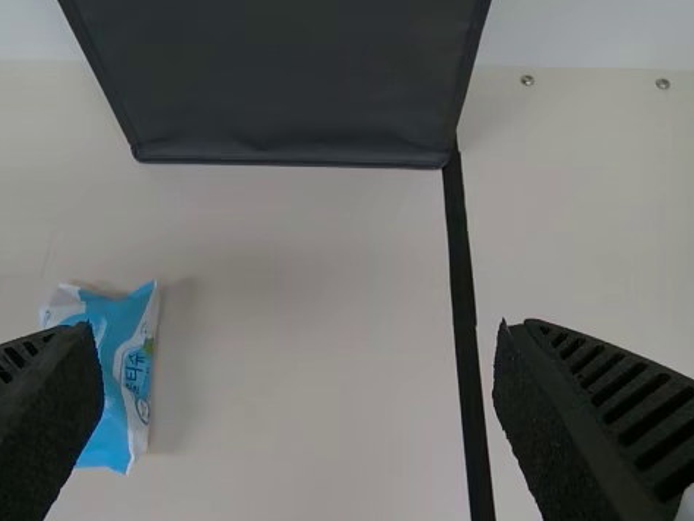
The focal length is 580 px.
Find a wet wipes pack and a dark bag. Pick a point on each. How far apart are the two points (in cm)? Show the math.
Wet wipes pack: pixel (122, 322), depth ~ 43.6 cm
Dark bag: pixel (232, 56), depth ~ 43.4 cm
Offset in the image plane ~ 21.9 cm
Depth offset = 43.6 - 43.4 = 0.2 cm
Distance = sqrt(offset in the image plane**2 + depth offset**2) = sqrt(21.9**2 + 0.2**2) = 21.9 cm
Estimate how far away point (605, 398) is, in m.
0.089
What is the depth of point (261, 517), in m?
0.409
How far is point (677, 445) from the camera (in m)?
0.077
